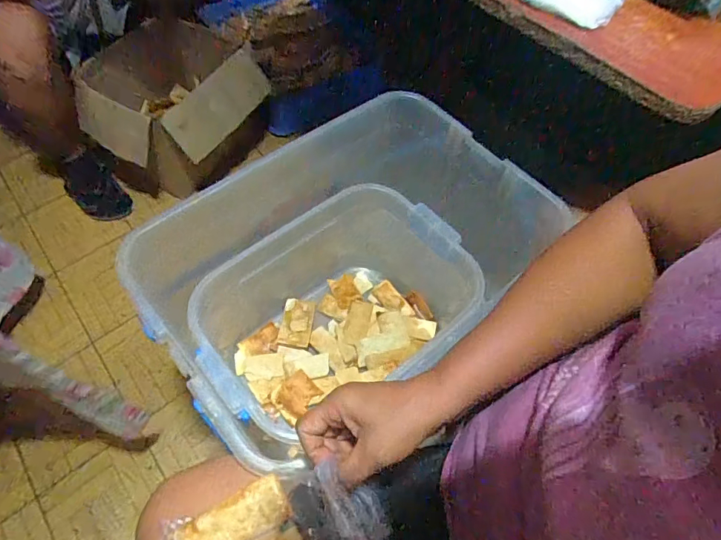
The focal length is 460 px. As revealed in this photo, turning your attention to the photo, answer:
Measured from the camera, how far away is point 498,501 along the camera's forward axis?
0.338m

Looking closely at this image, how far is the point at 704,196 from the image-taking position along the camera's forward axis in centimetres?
32.9

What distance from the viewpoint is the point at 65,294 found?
1.027 meters

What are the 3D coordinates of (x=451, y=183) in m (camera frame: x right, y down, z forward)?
(0.140, -0.134, 0.721)

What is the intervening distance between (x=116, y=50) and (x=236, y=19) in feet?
1.177

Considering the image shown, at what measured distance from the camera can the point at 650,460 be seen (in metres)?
0.224

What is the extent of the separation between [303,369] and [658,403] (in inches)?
19.86

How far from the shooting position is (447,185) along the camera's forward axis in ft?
2.388

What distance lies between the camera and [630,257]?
35.0 centimetres

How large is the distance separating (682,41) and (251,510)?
57.9 cm

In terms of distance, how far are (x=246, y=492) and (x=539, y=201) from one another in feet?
1.629

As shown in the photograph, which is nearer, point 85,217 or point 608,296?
point 608,296

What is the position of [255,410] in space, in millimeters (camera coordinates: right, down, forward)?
(-112, 149, 480)

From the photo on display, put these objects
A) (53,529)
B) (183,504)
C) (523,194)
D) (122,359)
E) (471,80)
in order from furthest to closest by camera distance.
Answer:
(122,359) → (53,529) → (523,194) → (471,80) → (183,504)

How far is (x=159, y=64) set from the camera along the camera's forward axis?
1355mm

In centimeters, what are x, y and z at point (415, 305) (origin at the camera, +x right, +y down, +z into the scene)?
(8.7, 5.7, 74.4)

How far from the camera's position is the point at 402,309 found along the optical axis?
74.2 cm

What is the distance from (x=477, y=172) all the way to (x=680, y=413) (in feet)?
1.616

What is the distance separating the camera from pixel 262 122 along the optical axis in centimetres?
122.3

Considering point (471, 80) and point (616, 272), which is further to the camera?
point (471, 80)

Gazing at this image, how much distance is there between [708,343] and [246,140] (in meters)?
1.184

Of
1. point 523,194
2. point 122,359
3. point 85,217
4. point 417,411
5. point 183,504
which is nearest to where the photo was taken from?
point 417,411

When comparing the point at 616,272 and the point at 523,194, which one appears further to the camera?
the point at 523,194
